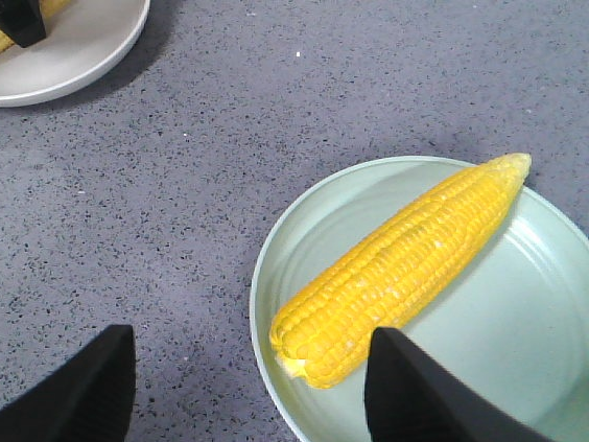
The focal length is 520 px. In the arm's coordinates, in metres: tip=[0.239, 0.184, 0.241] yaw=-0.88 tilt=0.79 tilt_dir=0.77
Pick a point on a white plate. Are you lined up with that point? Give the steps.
White plate: pixel (507, 328)
Going straight down, the gripper lands at: (271, 420)
Offset right in the picture ≈ 0.130 m
Offset up in the picture ≈ 0.049 m
Picture right, in the arm's axes = (cos(yaw), sin(yaw)) = (cos(-0.88), sin(-0.88)) = (0.637, -0.771)
Picture up, in the arm's axes = (-sin(yaw), cos(yaw)) = (0.771, 0.637)
Move = offset right × picture right + offset up × picture up = 0.130 × (0.637, -0.771) + 0.049 × (0.771, 0.637) = (0.121, -0.069) m
Goal = tip + move = (0.239, 0.184) + (0.121, -0.069) = (0.360, 0.115) m
Length of the move = √(0.121² + (-0.069)²) = 0.139 m
Lined up (within 0.02 m)? 0.139 ≥ 0.02, so no
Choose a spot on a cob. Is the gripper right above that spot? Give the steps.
Cob: pixel (387, 277)
Going straight down, the gripper lands at: (271, 420)
Offset right in the picture ≈ 0.059 m
Offset up in the picture ≈ 0.065 m
Picture right, in the arm's axes = (cos(yaw), sin(yaw)) = (cos(-0.88), sin(-0.88)) = (0.637, -0.771)
Picture up, in the arm's axes = (-sin(yaw), cos(yaw)) = (0.771, 0.637)
Move = offset right × picture right + offset up × picture up = 0.059 × (0.637, -0.771) + 0.065 × (0.771, 0.637) = (0.088, -0.004) m
Goal = tip + move = (0.239, 0.184) + (0.088, -0.004) = (0.327, 0.180) m
Length of the move = √(0.088² + (-0.004)²) = 0.088 m
Lined up (within 0.02 m)? 0.088 ≥ 0.02, so no
